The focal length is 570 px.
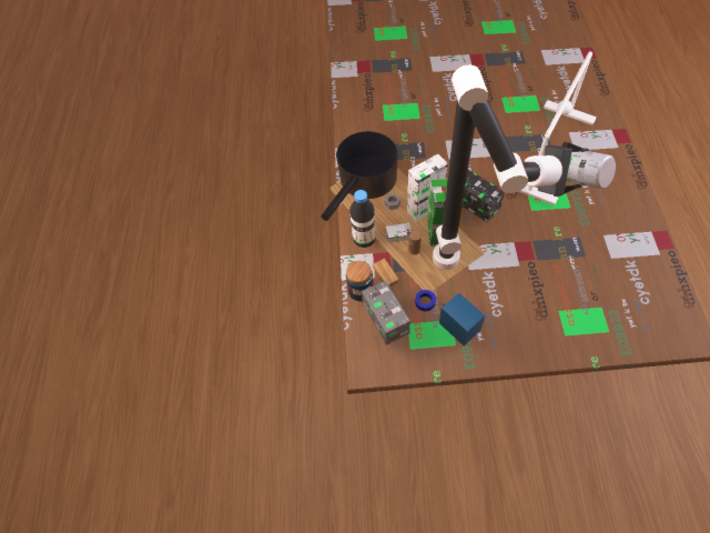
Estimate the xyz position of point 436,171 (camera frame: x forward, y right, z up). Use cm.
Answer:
(142.9, 20.6, 23.9)

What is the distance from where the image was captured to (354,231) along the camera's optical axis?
4.864 feet

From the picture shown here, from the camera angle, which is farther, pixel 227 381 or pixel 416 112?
pixel 227 381

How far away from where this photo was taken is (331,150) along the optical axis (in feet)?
8.852

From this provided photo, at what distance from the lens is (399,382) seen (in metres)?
1.330

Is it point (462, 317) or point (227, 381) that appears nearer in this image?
point (462, 317)

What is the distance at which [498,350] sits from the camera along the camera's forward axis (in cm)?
135.4

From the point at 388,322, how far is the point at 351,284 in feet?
0.435

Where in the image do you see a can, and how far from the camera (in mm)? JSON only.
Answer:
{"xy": [591, 169], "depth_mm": 1192}

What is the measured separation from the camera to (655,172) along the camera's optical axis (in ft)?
8.275

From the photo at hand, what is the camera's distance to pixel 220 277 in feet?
7.794

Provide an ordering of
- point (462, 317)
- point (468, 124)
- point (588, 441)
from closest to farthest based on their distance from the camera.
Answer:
point (468, 124) < point (462, 317) < point (588, 441)

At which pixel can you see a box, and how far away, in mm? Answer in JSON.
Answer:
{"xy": [423, 184], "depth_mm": 1439}

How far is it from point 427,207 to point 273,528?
1.154m

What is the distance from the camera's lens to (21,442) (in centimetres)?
207.8

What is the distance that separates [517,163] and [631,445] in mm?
1351

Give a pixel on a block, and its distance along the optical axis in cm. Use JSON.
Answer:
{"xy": [462, 319], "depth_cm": 131.0}

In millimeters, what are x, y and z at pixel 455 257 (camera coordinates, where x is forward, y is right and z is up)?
(1455, 259, 24)

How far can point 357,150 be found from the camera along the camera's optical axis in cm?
167.0

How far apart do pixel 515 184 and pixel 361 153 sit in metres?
0.702
